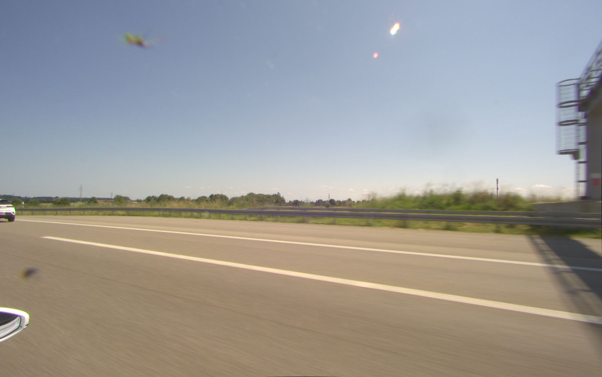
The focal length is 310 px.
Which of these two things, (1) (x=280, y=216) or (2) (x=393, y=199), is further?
(1) (x=280, y=216)

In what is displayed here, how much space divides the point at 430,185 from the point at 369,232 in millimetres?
7347

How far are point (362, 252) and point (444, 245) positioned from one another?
316 centimetres

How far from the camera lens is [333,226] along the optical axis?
1613cm

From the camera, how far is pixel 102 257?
7.74 m

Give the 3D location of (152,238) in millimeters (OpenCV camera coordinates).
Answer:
(-5528, 1584, 11452)

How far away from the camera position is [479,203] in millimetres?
16641

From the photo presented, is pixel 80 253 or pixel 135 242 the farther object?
pixel 135 242

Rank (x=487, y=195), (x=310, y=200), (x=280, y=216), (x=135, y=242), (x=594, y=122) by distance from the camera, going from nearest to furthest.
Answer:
(x=135, y=242) → (x=594, y=122) → (x=487, y=195) → (x=280, y=216) → (x=310, y=200)

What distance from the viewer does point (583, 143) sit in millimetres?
13911

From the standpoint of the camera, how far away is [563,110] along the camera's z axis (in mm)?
14558

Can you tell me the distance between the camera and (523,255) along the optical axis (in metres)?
8.12

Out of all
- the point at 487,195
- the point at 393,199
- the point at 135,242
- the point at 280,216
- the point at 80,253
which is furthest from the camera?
the point at 280,216

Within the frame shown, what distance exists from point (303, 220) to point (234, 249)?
1000 cm

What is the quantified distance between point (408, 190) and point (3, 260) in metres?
18.8

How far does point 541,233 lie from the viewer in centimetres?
1293

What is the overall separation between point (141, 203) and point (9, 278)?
27.8 meters

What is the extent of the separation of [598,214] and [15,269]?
65.4 feet

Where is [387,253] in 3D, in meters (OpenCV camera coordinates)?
(2.35, 1.56, 8.43)

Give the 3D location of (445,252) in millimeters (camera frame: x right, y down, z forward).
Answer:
(3988, 1561, 8550)

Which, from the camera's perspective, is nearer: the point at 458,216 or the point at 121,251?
the point at 121,251

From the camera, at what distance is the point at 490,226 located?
50.1ft

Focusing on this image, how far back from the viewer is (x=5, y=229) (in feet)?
48.9
